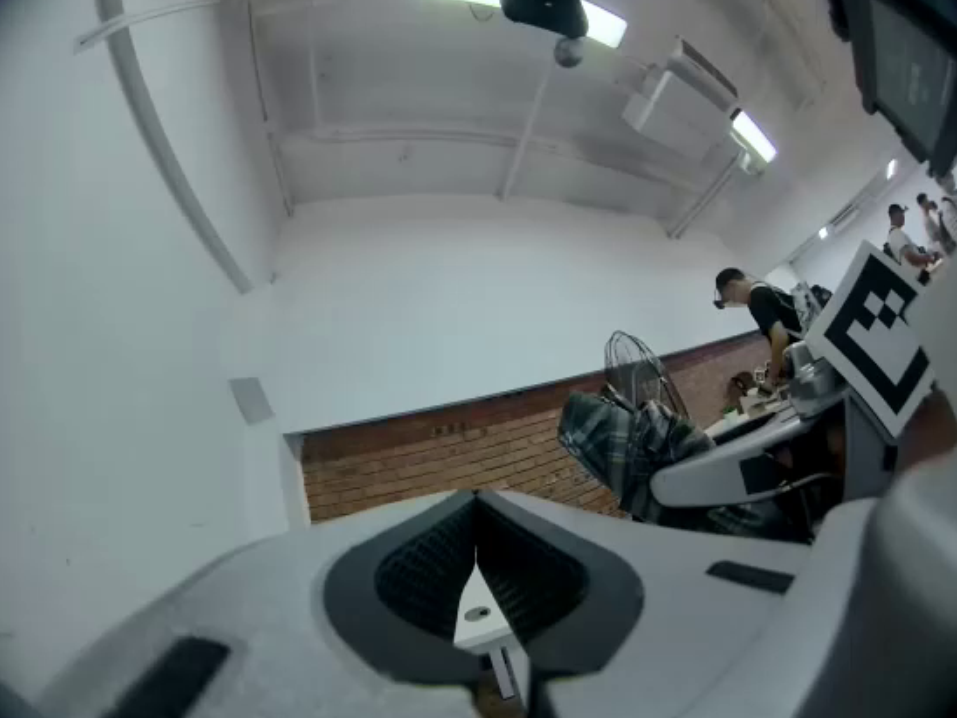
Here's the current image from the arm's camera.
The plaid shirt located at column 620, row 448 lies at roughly 6.2 inches from the camera.
